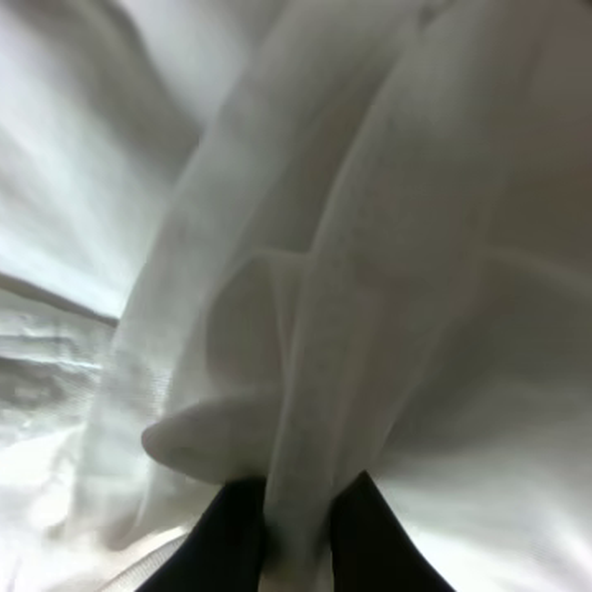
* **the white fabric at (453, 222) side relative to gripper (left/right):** right
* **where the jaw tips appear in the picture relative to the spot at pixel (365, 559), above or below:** above
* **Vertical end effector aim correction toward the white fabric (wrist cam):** up
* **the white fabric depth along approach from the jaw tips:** 1.3 cm
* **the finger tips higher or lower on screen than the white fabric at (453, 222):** lower
